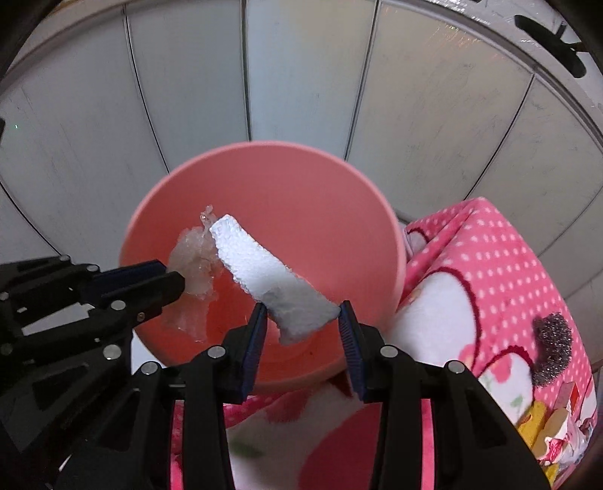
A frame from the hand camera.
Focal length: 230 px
- Which has the lower depth value, pixel (396, 158) or pixel (450, 309)?
Options: pixel (396, 158) | pixel (450, 309)
- pixel (450, 309)
- Camera distance of pixel (160, 78)?
Options: 70.6 centimeters | 8.2 centimeters | 16.8 centimeters | 34.5 centimeters
- 34.5 centimeters
- If you stretched a string from pixel (450, 309) straight to pixel (412, 301), how long would it be?
Options: 4.6 centimeters | 3.3 centimeters
- 3.3 centimeters
- Pixel (448, 230) is further than pixel (448, 251) by how much?
Options: 4.2 centimeters | 2.5 centimeters | 12.1 centimeters | 7.2 centimeters
- 4.2 centimeters
